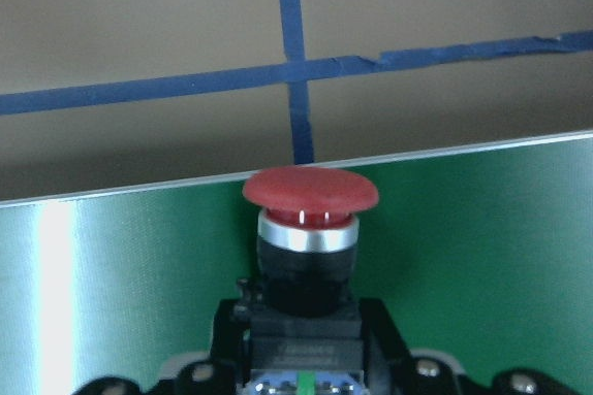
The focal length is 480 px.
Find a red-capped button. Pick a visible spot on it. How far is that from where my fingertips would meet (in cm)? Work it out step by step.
Where the fingertips would meet: at (299, 327), depth ≈ 16.0 cm
Red-capped button: at (300, 196), depth ≈ 14.5 cm
Ahead = object depth - fingertip depth = 14.5 - 16.0 = -1.5 cm
Right of the fingertips ≈ -0.1 cm
Down from the fingertips ≈ -4.5 cm
Straight-line distance = √(ahead² + right² + down²) = √((-1.5)² + (-0.1)² + (-4.5)²) = 4.7 cm
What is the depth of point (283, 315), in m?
0.141
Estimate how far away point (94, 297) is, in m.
0.176
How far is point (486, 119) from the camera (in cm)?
24.7
